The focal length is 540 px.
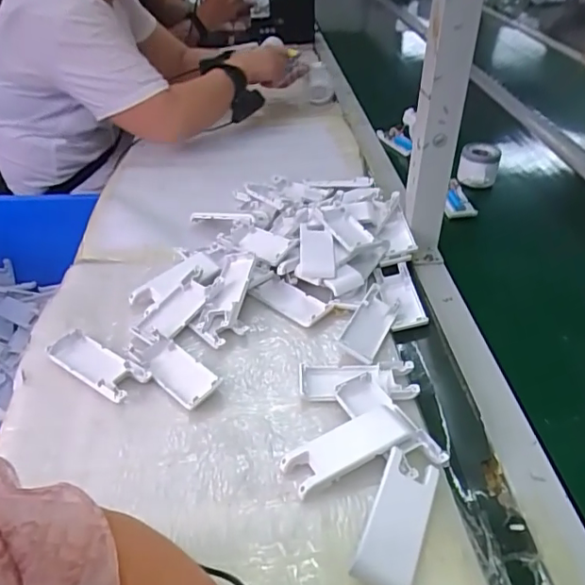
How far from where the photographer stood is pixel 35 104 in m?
0.988

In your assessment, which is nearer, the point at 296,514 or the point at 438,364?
the point at 296,514

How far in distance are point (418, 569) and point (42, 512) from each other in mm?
233

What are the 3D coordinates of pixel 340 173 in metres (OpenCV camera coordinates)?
(0.079, -0.197, 0.887)

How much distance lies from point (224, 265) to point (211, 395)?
176mm

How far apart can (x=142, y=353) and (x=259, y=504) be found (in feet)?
0.636

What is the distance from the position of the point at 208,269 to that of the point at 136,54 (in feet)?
1.639

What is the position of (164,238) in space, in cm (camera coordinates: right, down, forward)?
(-18.0, -7.6, 75.5)

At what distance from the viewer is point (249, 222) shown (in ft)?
2.161

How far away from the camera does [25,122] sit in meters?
1.033

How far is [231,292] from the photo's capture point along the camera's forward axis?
0.565 m

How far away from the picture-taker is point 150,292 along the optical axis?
57.7cm

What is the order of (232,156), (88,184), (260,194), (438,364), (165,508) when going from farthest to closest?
(88,184) → (232,156) → (260,194) → (438,364) → (165,508)

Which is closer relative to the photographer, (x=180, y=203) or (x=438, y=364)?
(x=438, y=364)

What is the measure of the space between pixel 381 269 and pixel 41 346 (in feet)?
1.215

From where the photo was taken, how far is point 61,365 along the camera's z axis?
1.648 feet

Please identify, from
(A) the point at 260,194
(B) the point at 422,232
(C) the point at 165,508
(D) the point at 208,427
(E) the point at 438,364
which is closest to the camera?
(C) the point at 165,508

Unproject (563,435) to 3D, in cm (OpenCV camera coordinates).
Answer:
(23.0, 12.1, 45.6)

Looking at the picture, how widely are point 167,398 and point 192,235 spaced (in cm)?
30.1

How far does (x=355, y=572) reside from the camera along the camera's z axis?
0.343 m

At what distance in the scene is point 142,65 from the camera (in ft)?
2.899

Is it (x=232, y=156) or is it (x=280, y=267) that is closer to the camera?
(x=280, y=267)

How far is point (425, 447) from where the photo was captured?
16.57 inches
